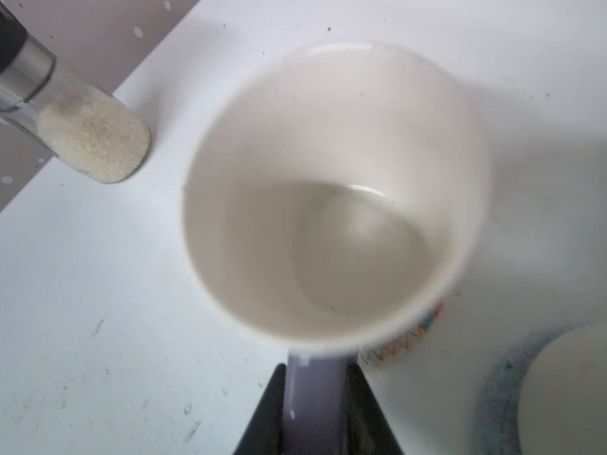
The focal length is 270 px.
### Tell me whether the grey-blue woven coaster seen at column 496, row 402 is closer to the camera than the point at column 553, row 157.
Yes.

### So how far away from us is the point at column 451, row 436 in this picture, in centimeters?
11.9 cm.

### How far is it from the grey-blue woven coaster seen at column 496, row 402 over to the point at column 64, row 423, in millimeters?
240 mm.

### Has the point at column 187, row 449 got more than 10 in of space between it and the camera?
No.

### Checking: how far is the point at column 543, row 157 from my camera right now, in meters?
0.147 m.

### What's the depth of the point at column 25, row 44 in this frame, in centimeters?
16.4 cm.

